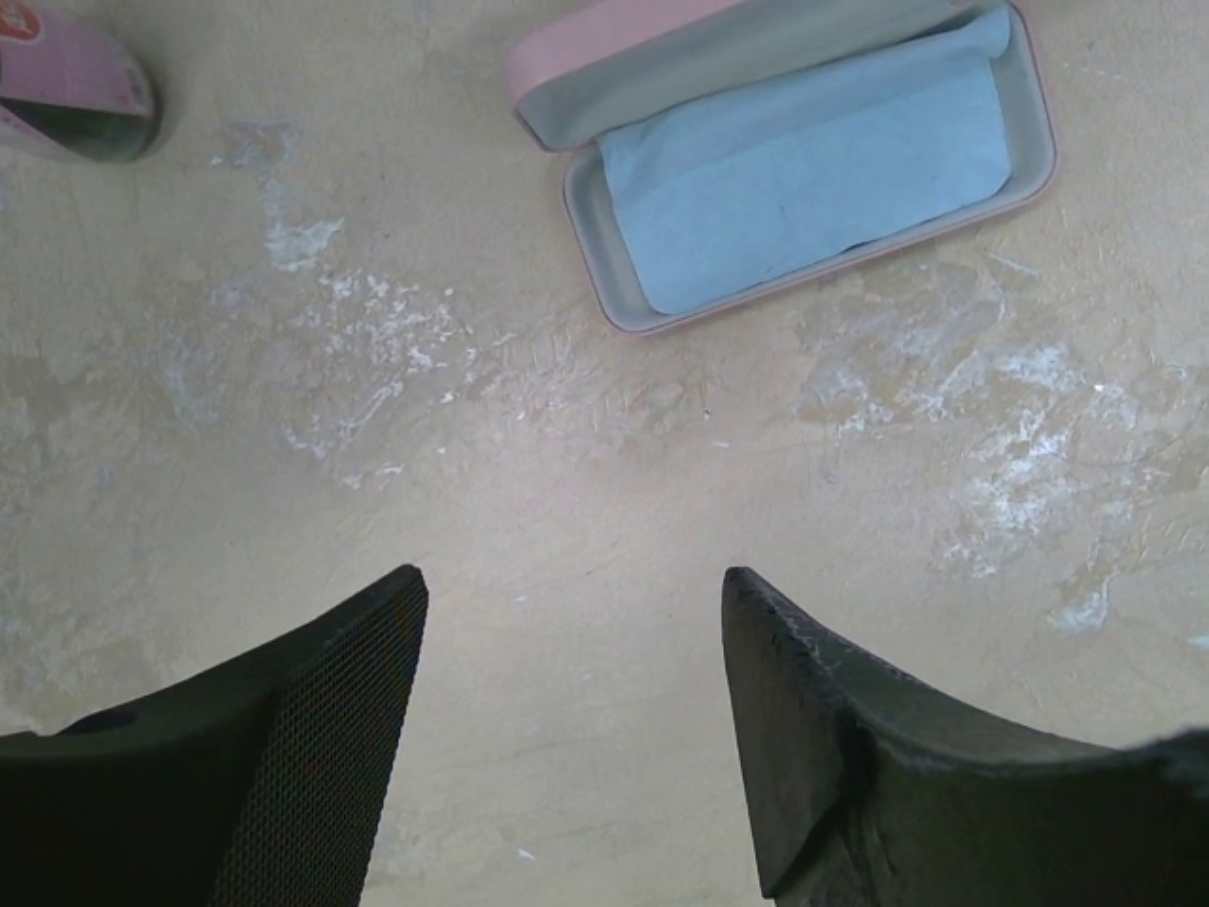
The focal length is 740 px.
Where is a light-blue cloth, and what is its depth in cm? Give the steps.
Pixel: (741, 188)
Edge pixels: (621, 232), (995, 94)
Span in pixels = sqrt((995 - 621)^2 + (232 - 94)^2) = 399 px
True span ≈ 13.6 cm
Depth = focal length * true span / span in pixels = 740 * 13.6 / 399 = 25.2 cm
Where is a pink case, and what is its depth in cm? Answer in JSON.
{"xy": [618, 61], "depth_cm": 19.3}
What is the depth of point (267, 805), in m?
0.079
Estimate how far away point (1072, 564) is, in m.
0.285
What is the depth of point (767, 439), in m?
0.285
